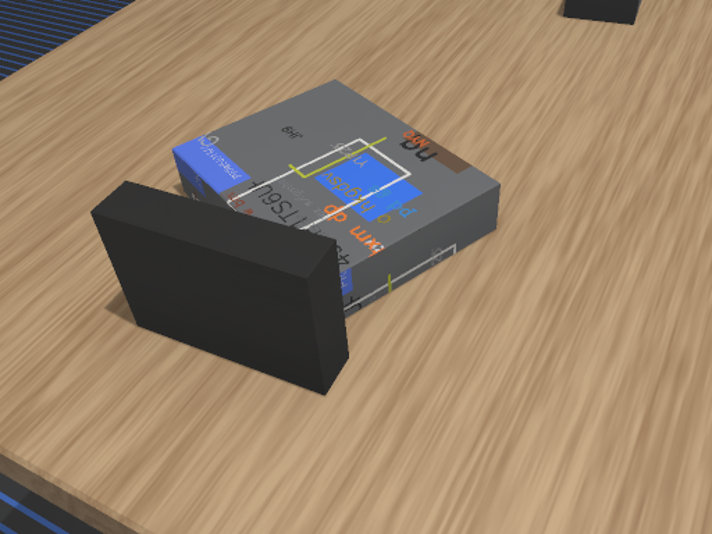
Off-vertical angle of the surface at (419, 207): 90°
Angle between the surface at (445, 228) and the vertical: 0°
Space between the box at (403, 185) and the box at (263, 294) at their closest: 0.7 cm
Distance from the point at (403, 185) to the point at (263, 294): 10.5 cm
